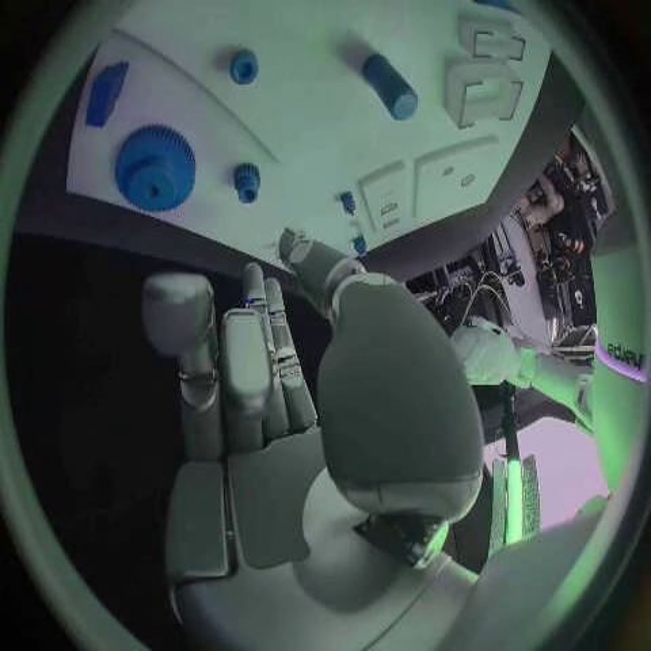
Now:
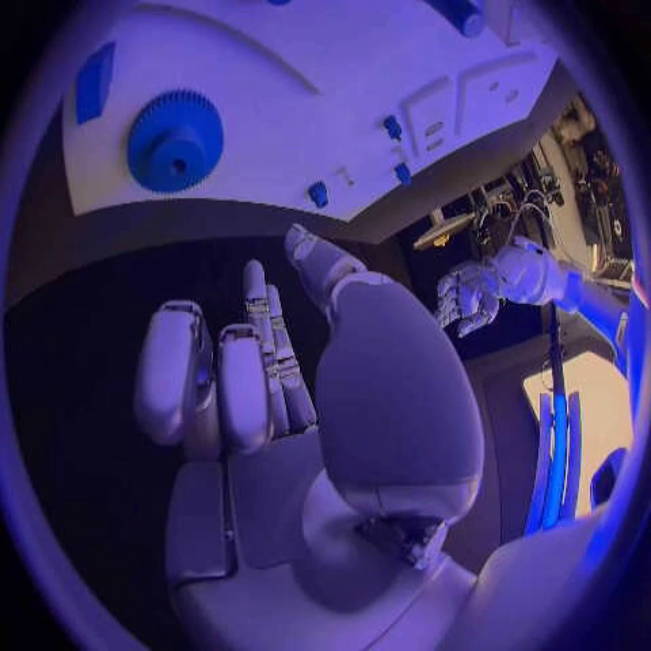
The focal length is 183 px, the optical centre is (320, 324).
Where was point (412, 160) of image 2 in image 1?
[370, 235]
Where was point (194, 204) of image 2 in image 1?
[164, 226]
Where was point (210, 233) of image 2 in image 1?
[175, 258]
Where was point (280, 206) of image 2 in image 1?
[241, 253]
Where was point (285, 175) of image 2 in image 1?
[247, 226]
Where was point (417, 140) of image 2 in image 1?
[373, 217]
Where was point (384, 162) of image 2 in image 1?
[342, 232]
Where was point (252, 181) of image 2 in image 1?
[217, 223]
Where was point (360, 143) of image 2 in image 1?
[317, 211]
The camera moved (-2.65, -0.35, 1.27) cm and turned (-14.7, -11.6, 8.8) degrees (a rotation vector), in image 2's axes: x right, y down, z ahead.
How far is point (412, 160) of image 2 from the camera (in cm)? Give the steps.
Match in image 1: (370, 235)
Lens distortion: too large to triangulate
Depth by eye ≈ 20.3 cm
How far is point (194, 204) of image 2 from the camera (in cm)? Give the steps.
Match in image 1: (164, 226)
Lens distortion: too large to triangulate
Depth by eye ≈ 13.0 cm
